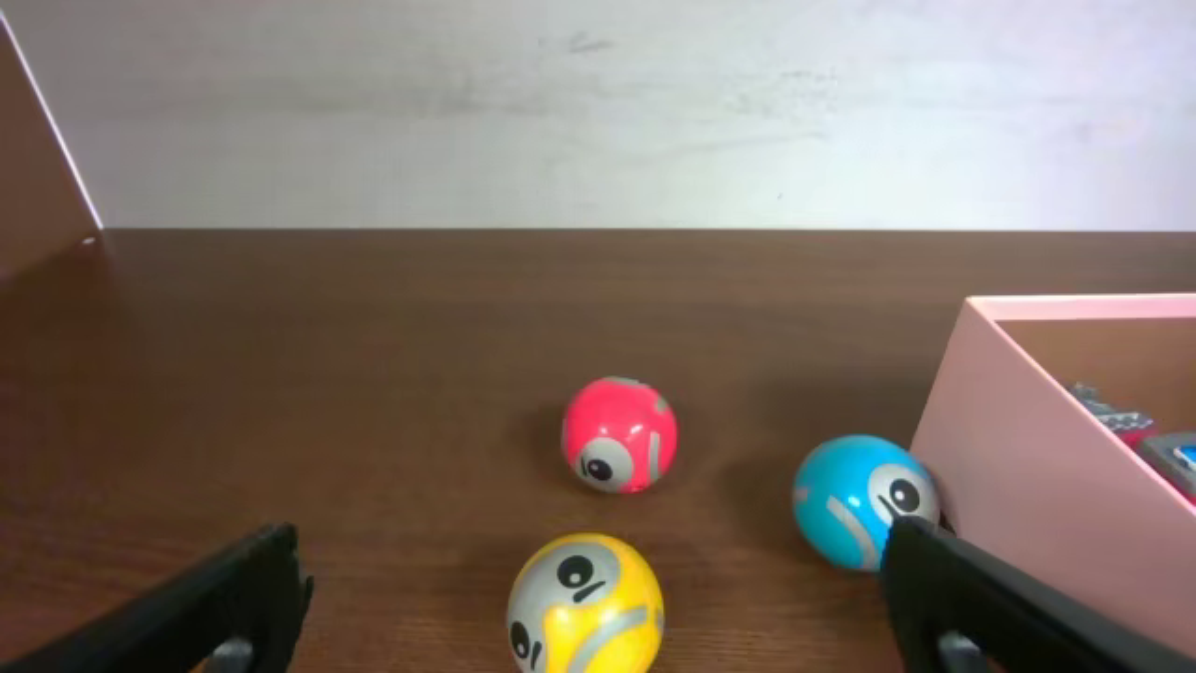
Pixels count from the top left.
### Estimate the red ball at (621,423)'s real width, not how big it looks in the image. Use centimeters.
5.5 cm

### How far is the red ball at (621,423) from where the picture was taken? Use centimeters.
29.1 cm

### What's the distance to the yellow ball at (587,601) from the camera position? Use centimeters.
20.3 cm

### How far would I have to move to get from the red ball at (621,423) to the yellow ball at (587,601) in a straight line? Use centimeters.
10.1 cm

